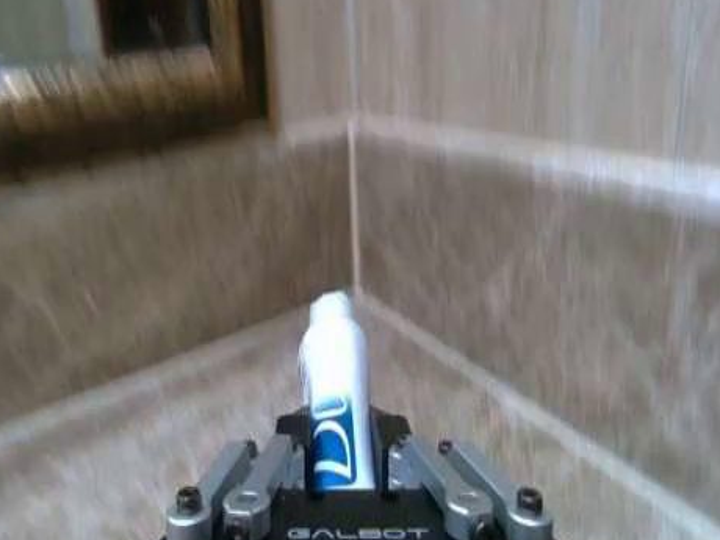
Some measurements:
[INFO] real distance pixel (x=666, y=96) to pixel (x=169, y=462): 310 millimeters
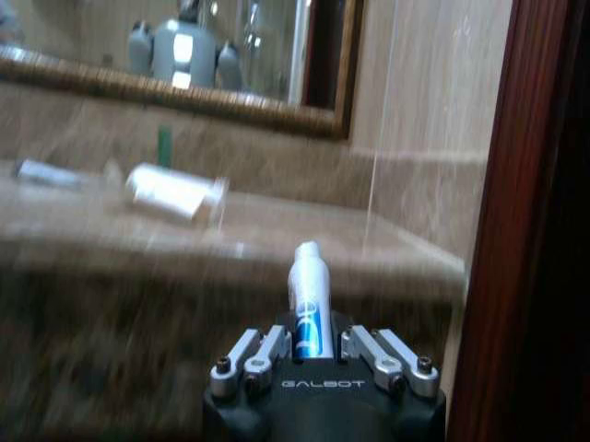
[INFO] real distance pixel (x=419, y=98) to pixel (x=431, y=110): 29 millimeters
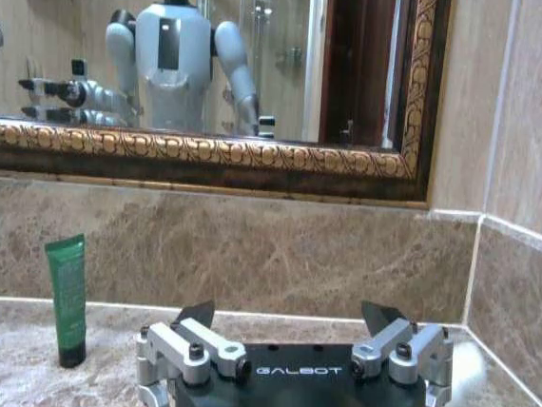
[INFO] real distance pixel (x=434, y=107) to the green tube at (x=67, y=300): 448 millimeters
